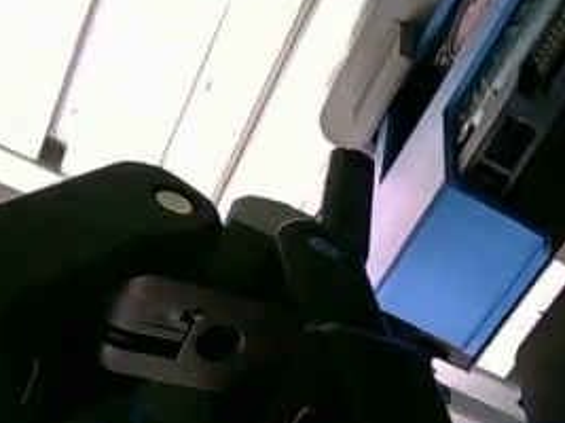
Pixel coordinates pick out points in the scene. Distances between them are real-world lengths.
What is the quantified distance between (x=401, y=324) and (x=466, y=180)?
2.9 centimetres

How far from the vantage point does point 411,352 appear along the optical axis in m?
0.093

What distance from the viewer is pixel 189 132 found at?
0.307m

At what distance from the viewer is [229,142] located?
0.306 metres

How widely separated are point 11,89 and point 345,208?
20.8 centimetres

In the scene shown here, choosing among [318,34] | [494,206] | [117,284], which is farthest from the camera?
[318,34]

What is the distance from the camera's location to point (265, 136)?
30.3 centimetres

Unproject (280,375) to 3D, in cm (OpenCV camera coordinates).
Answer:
(0.0, 2.1, 10.7)

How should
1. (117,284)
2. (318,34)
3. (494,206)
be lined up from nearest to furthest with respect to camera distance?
(117,284), (494,206), (318,34)

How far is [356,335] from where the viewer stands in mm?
93

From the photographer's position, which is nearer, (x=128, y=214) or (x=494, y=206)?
(x=128, y=214)

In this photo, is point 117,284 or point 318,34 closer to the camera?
point 117,284

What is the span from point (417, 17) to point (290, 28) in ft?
0.140

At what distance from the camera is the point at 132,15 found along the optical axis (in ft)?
0.959

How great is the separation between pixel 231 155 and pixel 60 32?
0.068m

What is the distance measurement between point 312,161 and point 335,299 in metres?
0.203

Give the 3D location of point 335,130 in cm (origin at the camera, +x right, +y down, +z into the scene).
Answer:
(1.8, -2.7, 28.7)

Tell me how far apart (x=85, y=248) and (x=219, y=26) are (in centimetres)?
20.4

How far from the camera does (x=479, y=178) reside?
136 millimetres

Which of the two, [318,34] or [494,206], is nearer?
[494,206]

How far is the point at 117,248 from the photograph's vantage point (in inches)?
3.86

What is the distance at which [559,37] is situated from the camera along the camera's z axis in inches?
4.97

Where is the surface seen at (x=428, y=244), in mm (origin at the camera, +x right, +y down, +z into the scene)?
(24, 5, 138)
